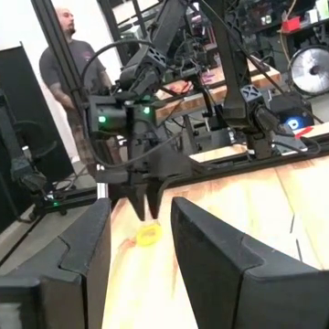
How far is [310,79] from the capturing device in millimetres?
3577

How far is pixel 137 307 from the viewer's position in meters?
0.419

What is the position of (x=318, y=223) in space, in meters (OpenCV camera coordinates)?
(0.226, 0.088, 0.481)

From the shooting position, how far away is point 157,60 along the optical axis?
51.2 cm

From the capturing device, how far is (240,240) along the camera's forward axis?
0.252ft

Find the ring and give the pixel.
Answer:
(146,235)

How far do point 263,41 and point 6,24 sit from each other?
3197 mm

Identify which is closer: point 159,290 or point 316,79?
point 159,290

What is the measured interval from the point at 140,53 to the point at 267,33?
3.983 meters

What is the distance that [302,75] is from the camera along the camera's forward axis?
11.785ft

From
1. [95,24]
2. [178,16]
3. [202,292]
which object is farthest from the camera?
[95,24]

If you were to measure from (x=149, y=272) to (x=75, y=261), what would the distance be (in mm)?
448

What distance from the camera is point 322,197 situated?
0.534 m

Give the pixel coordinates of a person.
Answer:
(88,66)

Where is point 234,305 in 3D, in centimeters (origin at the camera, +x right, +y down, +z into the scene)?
(1.5, 3.1, 6.8)

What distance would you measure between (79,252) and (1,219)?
125.64 inches

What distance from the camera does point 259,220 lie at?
0.527 m

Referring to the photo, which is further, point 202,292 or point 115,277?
point 115,277

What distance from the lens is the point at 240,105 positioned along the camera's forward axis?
63.3 centimetres
